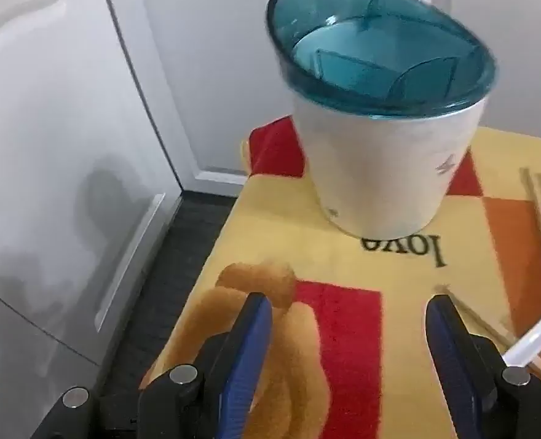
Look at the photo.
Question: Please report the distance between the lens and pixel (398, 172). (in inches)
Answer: 7.3 inches.

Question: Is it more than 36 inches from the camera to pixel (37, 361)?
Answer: No.

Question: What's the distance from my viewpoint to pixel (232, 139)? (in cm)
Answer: 75.3 centimetres.

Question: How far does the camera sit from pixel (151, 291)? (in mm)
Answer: 847 millimetres.

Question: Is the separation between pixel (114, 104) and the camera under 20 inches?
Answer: No.

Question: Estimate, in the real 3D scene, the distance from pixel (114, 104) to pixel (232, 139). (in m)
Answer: 0.251 metres.

